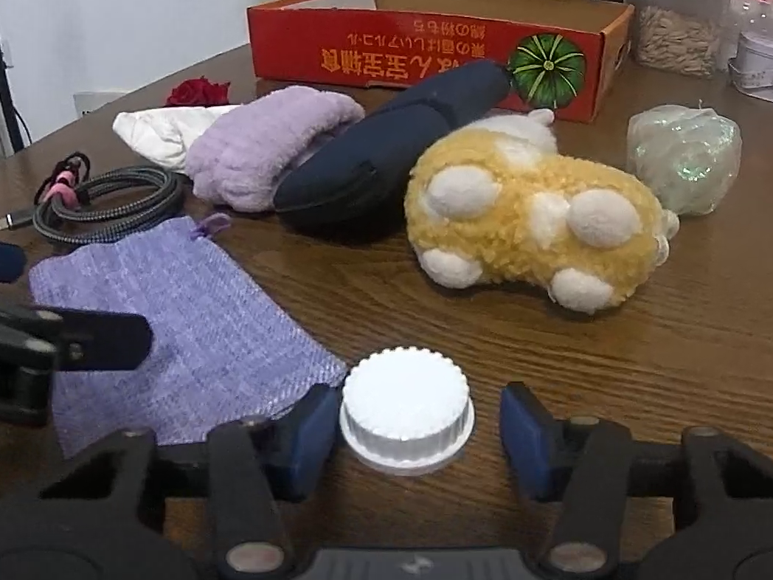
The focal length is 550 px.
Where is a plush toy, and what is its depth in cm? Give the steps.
Position in the image: (497, 206)
Edge pixels: (430, 147), (623, 300)
Span in pixels = √((623 - 430)² + (300 - 147)²) = 246 px
Actual span ≈ 9.4 cm
Depth = focal length · actual span / span in pixels = 550 · 9.4 / 246 = 21.0 cm
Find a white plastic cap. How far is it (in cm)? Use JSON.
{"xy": [407, 416], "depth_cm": 15.0}
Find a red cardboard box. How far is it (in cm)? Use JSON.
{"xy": [366, 32], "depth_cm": 42.0}
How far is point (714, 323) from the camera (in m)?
0.204
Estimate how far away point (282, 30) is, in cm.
45.2
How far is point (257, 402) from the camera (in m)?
0.164
